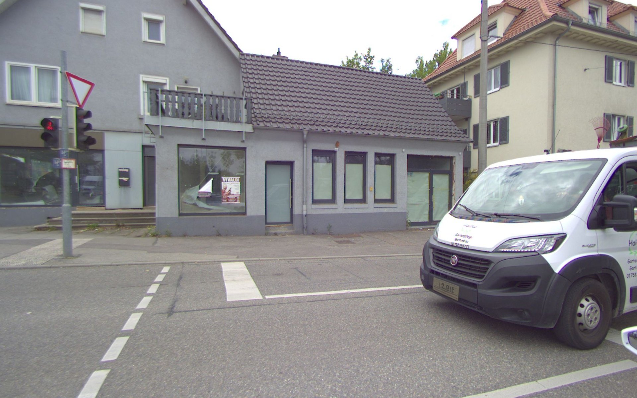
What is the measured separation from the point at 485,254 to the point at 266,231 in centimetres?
838

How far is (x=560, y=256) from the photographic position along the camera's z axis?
328cm

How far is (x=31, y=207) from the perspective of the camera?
12231mm

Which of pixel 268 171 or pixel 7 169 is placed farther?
pixel 7 169

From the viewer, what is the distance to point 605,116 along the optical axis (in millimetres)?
16837

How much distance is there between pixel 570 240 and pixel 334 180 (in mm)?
8938

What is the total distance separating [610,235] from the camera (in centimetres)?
356

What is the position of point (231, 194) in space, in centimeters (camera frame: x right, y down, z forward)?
(-298, -23, 1082)

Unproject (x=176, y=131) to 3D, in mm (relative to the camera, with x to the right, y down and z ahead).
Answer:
(-4442, -2053, 10039)

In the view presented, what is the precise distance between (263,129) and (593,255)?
9232 mm

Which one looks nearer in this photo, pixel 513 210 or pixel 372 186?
pixel 513 210

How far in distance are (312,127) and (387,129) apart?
3.10 metres

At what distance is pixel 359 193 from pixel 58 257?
9118mm

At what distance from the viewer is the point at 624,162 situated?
409cm

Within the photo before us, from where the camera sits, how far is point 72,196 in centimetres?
1279

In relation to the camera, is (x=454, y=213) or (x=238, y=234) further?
(x=238, y=234)

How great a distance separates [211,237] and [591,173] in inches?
339

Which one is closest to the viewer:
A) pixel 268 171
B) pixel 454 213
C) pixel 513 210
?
pixel 513 210

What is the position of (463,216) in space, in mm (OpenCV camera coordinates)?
(1875, 193, 4287)

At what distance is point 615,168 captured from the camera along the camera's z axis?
12.4 feet

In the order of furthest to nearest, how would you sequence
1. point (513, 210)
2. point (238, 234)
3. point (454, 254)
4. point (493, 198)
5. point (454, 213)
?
point (238, 234)
point (493, 198)
point (454, 213)
point (454, 254)
point (513, 210)

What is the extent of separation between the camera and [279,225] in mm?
11492

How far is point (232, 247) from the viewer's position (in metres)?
8.35
